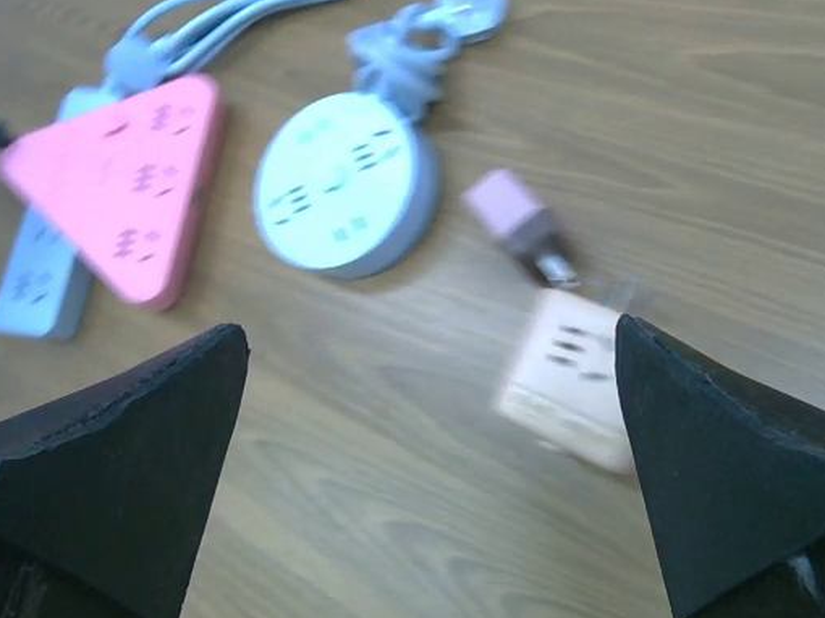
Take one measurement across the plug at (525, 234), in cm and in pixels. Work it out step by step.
Real size ~ 2.6 cm
Opposite edges: (508, 252), (549, 211)
Apparent size = sqrt((549 - 508)**2 + (252 - 211)**2) = 58 px
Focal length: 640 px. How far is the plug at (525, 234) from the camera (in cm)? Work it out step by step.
Depth = focal length * real size / apparent size = 640 * 2.6 / 58 = 28.7 cm
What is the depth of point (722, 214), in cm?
30.2
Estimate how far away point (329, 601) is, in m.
0.31
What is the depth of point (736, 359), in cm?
27.9
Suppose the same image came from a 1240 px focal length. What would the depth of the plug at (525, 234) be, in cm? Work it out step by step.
Depth = focal length * real size / apparent size = 1240 * 2.6 / 58 = 55.6 cm
